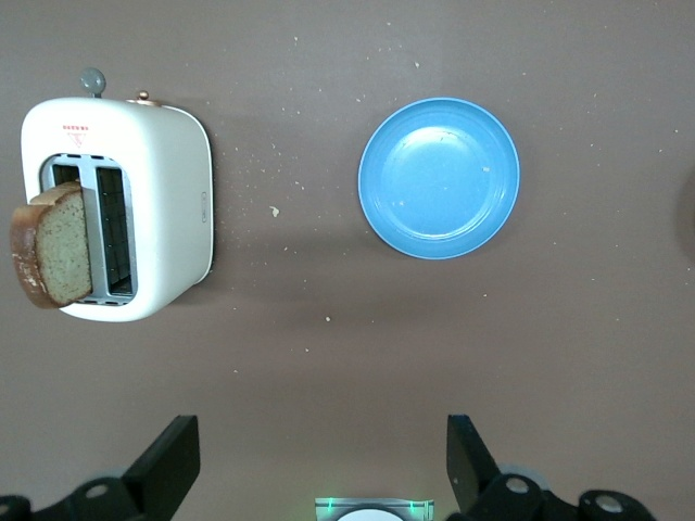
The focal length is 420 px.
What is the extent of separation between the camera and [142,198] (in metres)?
0.40

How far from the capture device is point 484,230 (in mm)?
541

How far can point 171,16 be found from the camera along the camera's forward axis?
49.9 cm

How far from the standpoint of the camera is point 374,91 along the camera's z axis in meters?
0.52

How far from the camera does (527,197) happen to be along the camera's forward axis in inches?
21.46

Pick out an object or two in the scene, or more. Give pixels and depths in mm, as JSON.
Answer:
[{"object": "toaster", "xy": [162, 197], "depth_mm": 414}]

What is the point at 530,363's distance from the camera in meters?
0.61

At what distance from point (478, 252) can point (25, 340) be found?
0.68 m

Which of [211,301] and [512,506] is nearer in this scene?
[512,506]

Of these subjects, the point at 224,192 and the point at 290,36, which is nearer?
the point at 290,36

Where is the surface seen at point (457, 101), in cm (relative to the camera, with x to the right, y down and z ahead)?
(12.5, -19.2, 49.2)

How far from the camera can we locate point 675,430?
24.89 inches

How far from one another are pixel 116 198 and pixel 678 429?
2.708 feet

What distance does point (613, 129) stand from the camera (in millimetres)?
520

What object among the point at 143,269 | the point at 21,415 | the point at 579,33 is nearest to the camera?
the point at 143,269

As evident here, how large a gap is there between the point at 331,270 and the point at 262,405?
24.3cm

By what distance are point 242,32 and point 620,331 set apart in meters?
0.64

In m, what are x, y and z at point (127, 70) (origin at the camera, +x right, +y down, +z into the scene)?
(-0.276, -0.241, 0.515)
